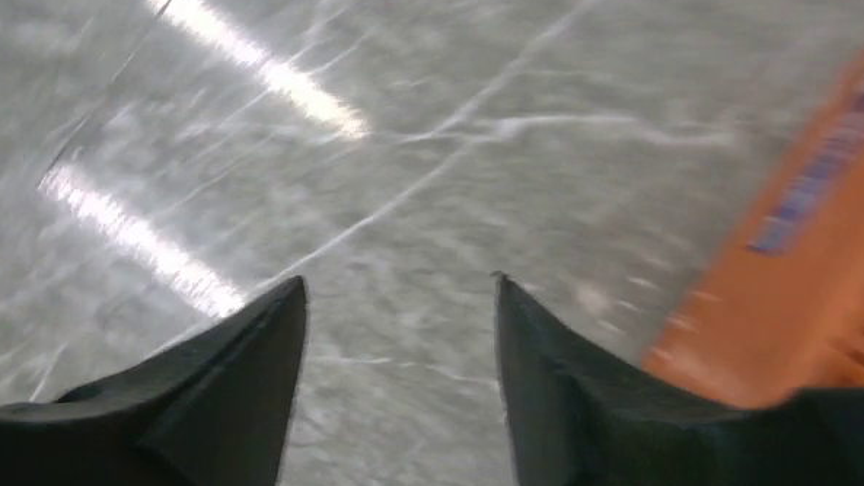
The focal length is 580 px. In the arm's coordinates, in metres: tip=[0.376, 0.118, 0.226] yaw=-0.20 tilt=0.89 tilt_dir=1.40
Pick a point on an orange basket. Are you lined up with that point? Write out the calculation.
Orange basket: pixel (775, 322)
Where the gripper would land, going straight down: (424, 256)
Offset right in the image ≈ 0.148 m
Offset up in the image ≈ -0.021 m
Image right, in the arm's axes = (cos(yaw), sin(yaw)) = (cos(-0.20), sin(-0.20)) = (0.980, -0.199)
Image up, in the arm's axes = (-sin(yaw), cos(yaw)) = (0.199, 0.980)
Move = offset right · image right + offset up · image up = 0.148 · (0.980, -0.199) + (-0.021) · (0.199, 0.980) = (0.141, -0.050) m
New position = tip + move = (0.376, 0.118) + (0.141, -0.050) = (0.517, 0.068) m
Length of the move = √(0.141² + (-0.050)²) = 0.150 m
Lined up (within 0.02 m)? 0.150 ≥ 0.02, so no
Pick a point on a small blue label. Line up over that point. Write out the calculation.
Small blue label: pixel (850, 136)
Where the gripper would land, going straight down: (424, 256)
Offset right in the image ≈ 0.214 m
Offset up in the image ≈ 0.064 m
Image right, in the arm's axes = (cos(yaw), sin(yaw)) = (cos(-0.20), sin(-0.20)) = (0.980, -0.199)
Image up, in the arm's axes = (-sin(yaw), cos(yaw)) = (0.199, 0.980)
Move = offset right · image right + offset up · image up = 0.214 · (0.980, -0.199) + 0.064 · (0.199, 0.980) = (0.222, 0.020) m
New position = tip + move = (0.376, 0.118) + (0.222, 0.020) = (0.598, 0.138) m
Length of the move = √(0.222² + 0.020²) = 0.223 m
Lined up before the move (within 0.02 m)? 0.223 ≥ 0.02, so no
